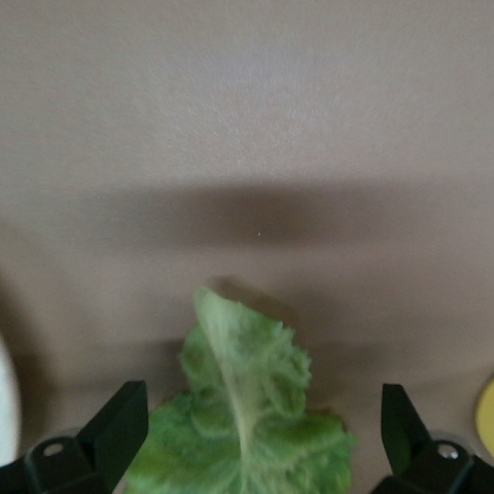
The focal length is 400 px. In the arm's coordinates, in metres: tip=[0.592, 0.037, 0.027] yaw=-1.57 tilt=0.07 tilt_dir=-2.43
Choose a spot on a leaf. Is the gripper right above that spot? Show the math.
Leaf: pixel (242, 422)
Spot straight below the gripper: (268, 374)
Offset right in the picture ≈ -0.013 m
Offset up in the picture ≈ -0.023 m
Picture right, in the arm's axes = (cos(yaw), sin(yaw)) = (cos(-1.57), sin(-1.57)) = (0.001, -1.000)
Picture up, in the arm's axes = (-sin(yaw), cos(yaw)) = (1.000, 0.001)
Move = offset right * picture right + offset up * picture up = -0.013 * (0.001, -1.000) + (-0.023) * (1.000, 0.001) = (-0.023, 0.013) m
Goal = tip + move = (0.592, 0.037) + (-0.023, 0.013) = (0.569, 0.050) m
Length of the move = sqrt((-0.023)^2 + 0.013^2) = 0.026 m
Lined up (within 0.02 m)? 0.026 >= 0.02, so no
